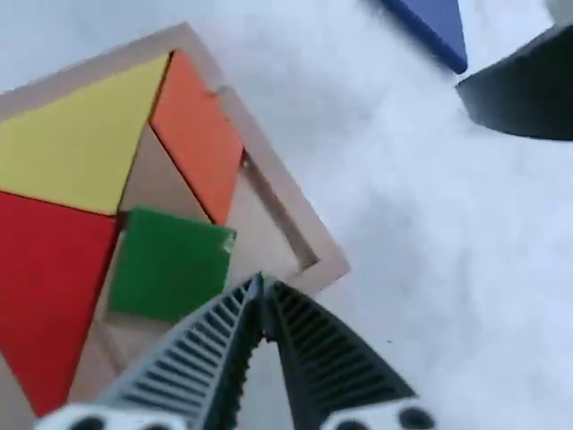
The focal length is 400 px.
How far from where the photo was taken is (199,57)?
15.7 centimetres

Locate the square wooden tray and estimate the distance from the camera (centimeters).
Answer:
[295, 228], 15.1 centimeters

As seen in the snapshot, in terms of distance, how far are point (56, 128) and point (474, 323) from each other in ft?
0.567

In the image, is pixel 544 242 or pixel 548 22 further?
pixel 548 22

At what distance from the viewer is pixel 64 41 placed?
0.527 ft

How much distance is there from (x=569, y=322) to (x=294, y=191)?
0.425ft

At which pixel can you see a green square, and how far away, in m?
[166,264], 0.136 m

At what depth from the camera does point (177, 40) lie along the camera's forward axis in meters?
0.157

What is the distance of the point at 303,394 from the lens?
8.3cm

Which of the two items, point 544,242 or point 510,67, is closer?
point 510,67

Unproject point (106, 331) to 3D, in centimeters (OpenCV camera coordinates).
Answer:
(-5.9, 3.8, 13.3)

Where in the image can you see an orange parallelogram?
[197,134]

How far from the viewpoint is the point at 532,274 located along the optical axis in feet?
0.564

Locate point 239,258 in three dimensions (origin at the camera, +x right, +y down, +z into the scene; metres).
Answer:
(-0.017, 0.016, 0.149)

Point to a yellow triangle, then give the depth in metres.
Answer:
(80, 144), 0.141 metres

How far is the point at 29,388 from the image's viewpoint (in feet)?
0.405

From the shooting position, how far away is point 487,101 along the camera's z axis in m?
0.098

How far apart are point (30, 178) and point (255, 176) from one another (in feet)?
0.249

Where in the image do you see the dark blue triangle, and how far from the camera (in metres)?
[431, 23], 0.185 metres

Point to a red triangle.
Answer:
(44,288)

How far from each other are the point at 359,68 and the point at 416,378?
0.431ft

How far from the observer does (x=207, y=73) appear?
0.512 feet

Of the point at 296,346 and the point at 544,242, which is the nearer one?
the point at 296,346
